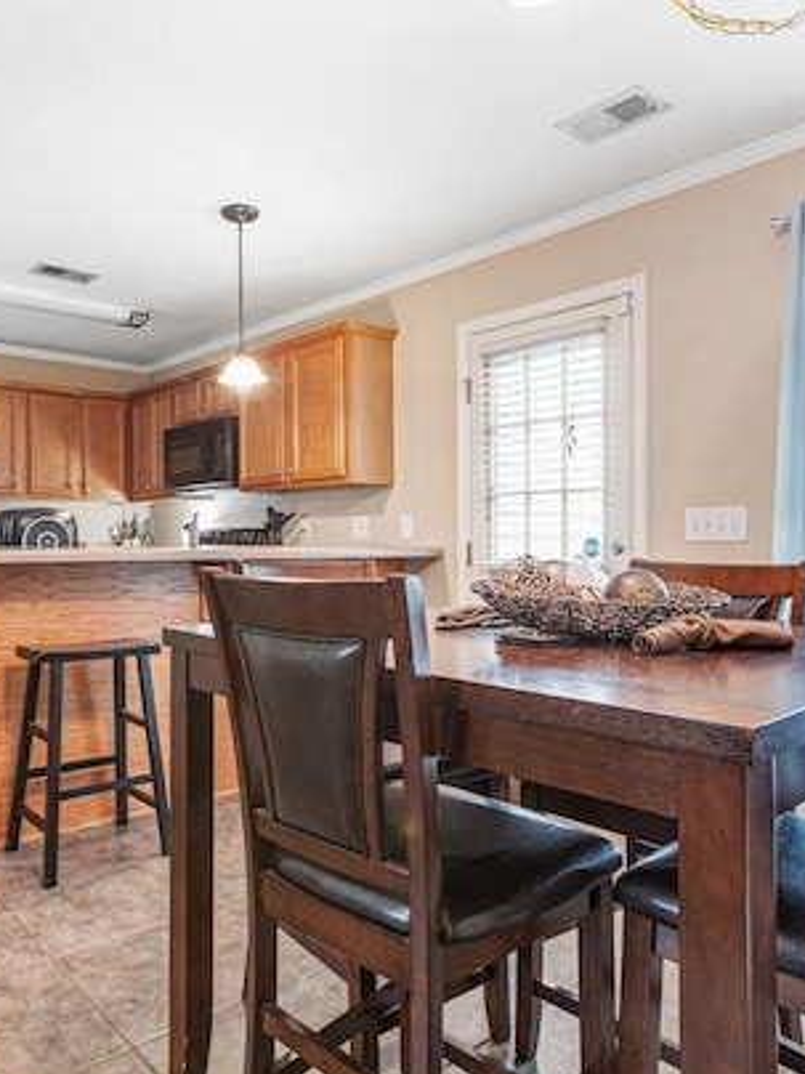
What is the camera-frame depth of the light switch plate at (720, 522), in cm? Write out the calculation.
Edge pixels: (684, 525), (747, 524)
Physical size across the line of sight ≈ 23.0 cm
Size in the image = √((747 − 684)² + (525 − 524)²) = 63 px
Focal length ≈ 840 px
Distance = focal length × physical size / size in the image = 840 × 23.0 / 63 = 306.7 cm
